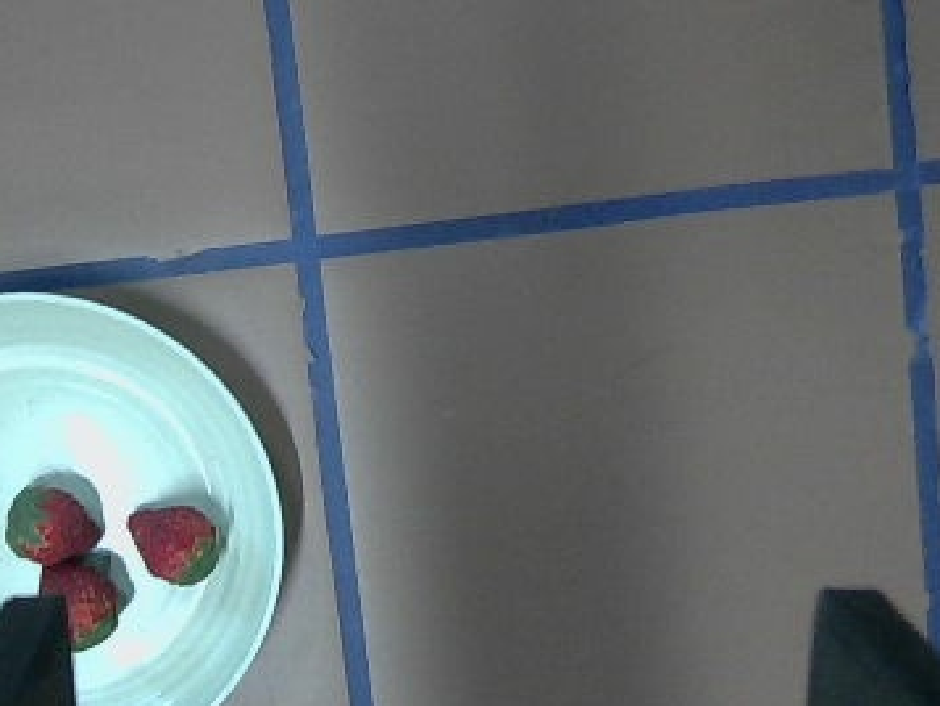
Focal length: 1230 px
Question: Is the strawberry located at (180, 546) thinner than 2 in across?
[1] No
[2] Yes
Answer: [2]

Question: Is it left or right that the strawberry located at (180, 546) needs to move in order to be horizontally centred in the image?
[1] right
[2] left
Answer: [1]

